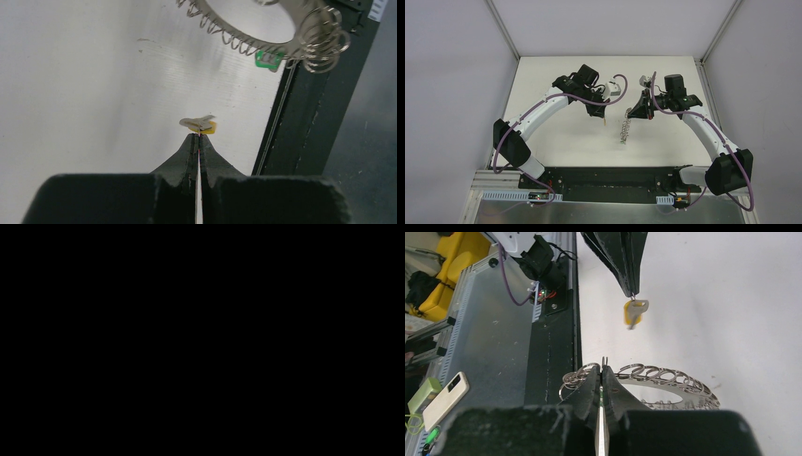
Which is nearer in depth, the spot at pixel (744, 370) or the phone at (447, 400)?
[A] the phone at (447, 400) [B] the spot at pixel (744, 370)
B
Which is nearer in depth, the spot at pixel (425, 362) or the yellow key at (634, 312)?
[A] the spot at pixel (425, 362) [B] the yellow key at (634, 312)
B
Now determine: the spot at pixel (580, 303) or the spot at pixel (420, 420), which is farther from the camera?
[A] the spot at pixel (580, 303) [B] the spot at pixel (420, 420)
B
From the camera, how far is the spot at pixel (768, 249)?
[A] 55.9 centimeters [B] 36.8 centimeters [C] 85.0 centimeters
B
